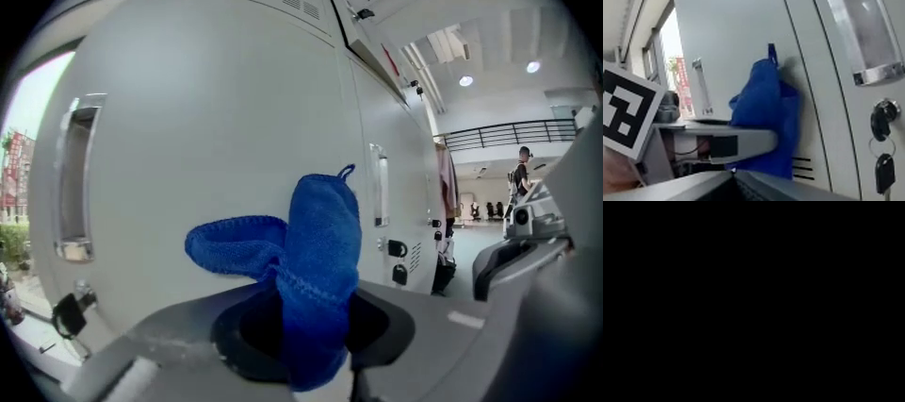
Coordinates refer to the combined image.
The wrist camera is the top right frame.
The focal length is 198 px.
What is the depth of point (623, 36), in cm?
360.4
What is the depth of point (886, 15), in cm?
12.3
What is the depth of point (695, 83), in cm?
39.8
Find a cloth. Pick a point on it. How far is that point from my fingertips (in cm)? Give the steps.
Where the fingertips would meet: at (721, 166), depth ≈ 10.7 cm
Cloth: at (763, 109), depth ≈ 19.6 cm
Forward = object depth - fingertip depth = 19.6 - 10.7 = 8.9 cm
Right of the fingertips ≈ 3.7 cm
Down from the fingertips ≈ -1.6 cm
Straight-line distance = √(forward² + right² + down²) = √(8.9² + 3.7² + (-1.6)²) = 9.8 cm
